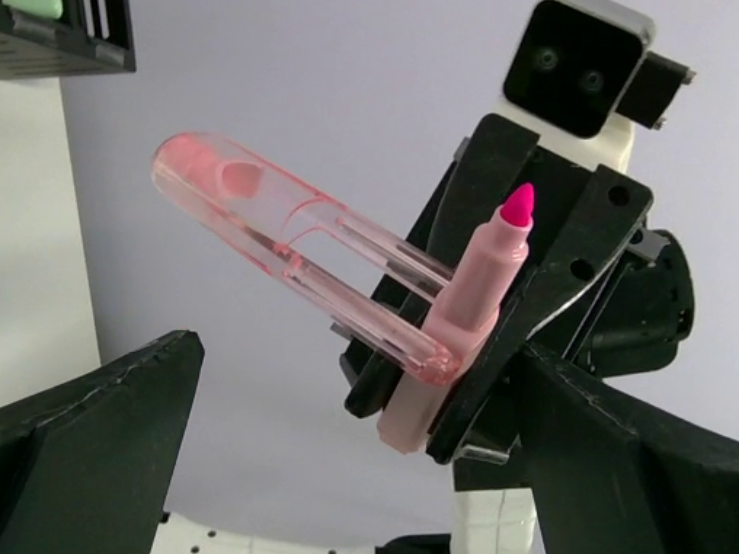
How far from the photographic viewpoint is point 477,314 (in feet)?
0.36

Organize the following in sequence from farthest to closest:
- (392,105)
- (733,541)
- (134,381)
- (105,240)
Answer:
(105,240) → (392,105) → (134,381) → (733,541)

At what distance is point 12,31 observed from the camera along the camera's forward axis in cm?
35.1

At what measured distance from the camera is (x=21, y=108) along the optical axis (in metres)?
0.55

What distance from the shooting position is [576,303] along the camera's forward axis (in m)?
0.18

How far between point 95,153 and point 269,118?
0.21 meters

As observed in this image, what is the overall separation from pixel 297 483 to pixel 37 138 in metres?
0.51

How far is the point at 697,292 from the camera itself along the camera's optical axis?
671 millimetres

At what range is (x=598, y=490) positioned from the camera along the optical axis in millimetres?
90

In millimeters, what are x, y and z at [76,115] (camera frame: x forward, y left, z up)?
(669, 343, 189)

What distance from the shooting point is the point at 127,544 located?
0.11 meters

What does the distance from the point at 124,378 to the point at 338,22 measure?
0.61 meters

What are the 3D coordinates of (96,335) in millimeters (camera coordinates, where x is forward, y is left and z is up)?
(725, 347, -74)

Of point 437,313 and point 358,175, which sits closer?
point 437,313

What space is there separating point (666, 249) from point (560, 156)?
0.328 feet

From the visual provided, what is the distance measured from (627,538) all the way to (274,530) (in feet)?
2.56

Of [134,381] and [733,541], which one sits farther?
[134,381]

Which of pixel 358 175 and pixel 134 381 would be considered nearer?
pixel 134 381

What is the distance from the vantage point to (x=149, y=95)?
66.5cm

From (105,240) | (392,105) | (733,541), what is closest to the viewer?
(733,541)

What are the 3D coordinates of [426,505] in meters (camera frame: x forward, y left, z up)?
(0.754, -0.076, -0.304)

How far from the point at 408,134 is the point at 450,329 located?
1.883ft

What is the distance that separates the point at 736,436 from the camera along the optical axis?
0.70m
